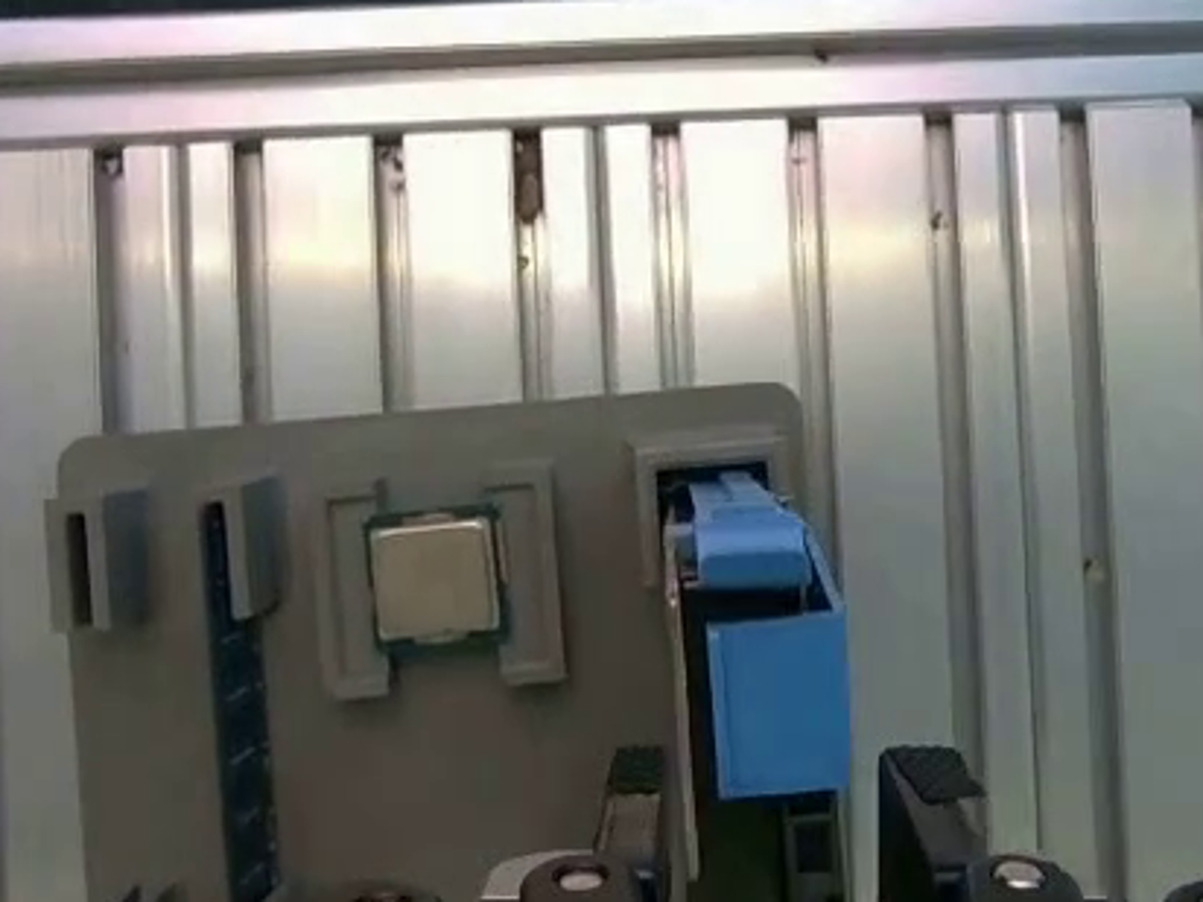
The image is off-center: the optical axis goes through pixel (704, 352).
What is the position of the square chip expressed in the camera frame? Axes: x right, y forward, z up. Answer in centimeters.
-7.2, 30.8, -6.0
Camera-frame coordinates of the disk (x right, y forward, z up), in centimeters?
0.9, 17.2, -4.3
